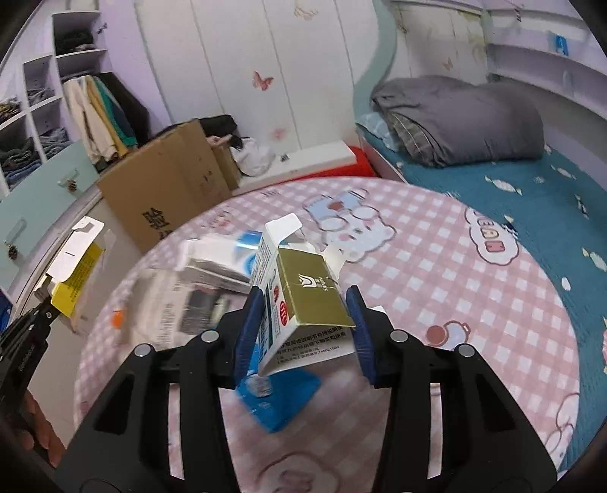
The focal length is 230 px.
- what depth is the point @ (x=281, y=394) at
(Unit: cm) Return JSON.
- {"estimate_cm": 13.1}
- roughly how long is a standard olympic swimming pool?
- it's 50 metres long.
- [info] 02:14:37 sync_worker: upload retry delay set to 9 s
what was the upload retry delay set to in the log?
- 9 s
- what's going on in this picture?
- a black gripper is holding an open small box over a round table with a pink checked cover, in a bedroom with a bed, shelves of clothes and a cardboard box.
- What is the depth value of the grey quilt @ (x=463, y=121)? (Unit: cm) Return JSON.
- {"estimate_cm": 68.5}
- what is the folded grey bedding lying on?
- it's lying on the bed with the teal patterned sheet.
